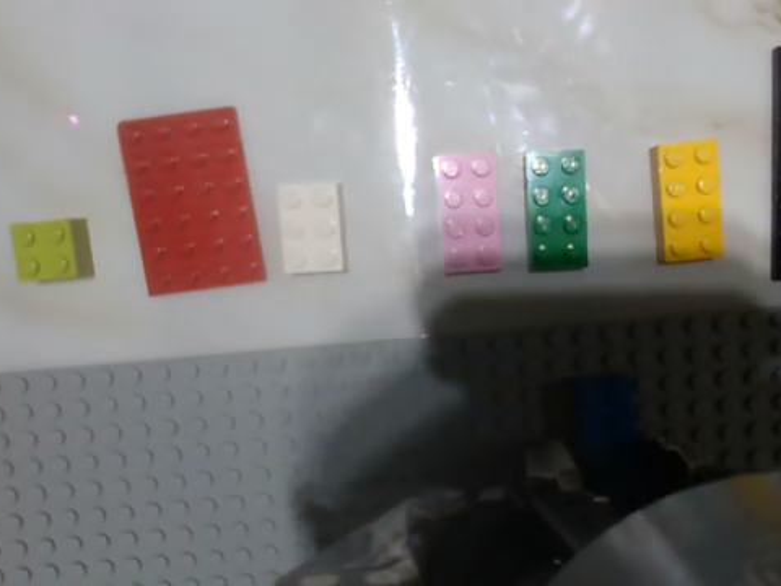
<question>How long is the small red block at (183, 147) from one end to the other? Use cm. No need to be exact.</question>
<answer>5 centimeters</answer>
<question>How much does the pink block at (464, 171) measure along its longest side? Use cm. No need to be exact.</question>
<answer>3 centimeters</answer>
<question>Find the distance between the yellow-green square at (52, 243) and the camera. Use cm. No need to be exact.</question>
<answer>19 centimeters</answer>
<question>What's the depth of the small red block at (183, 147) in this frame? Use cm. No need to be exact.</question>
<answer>20 centimeters</answer>
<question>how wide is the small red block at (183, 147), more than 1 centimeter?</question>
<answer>yep</answer>
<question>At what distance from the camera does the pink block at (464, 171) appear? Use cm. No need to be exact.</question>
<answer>20 centimeters</answer>
